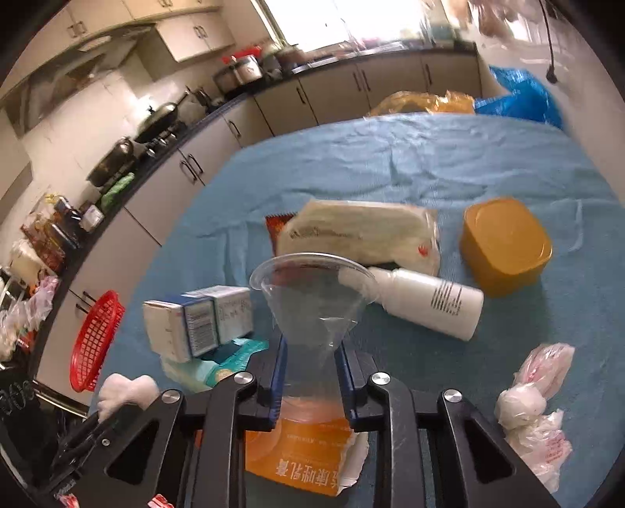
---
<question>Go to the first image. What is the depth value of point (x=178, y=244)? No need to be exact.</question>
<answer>roughly 13 in</answer>
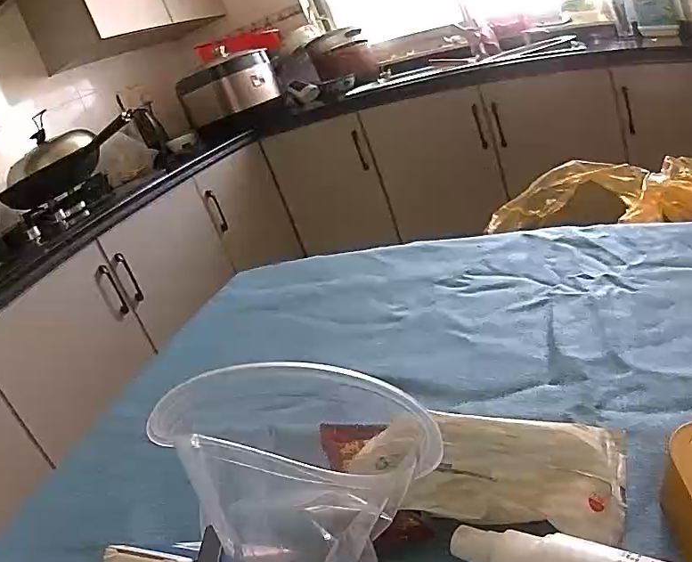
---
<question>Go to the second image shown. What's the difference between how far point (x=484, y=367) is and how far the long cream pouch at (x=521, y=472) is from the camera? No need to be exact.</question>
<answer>roughly 5 in</answer>
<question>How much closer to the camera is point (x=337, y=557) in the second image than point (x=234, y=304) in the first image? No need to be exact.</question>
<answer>3 in</answer>
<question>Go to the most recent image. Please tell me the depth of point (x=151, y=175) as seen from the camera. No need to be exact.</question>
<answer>roughly 58 in</answer>
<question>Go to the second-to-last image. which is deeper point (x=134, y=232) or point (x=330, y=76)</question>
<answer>point (x=330, y=76)</answer>
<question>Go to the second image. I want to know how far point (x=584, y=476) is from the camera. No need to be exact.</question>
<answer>roughly 8 in</answer>
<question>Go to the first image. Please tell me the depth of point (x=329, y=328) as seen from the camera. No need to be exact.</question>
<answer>roughly 4 in</answer>
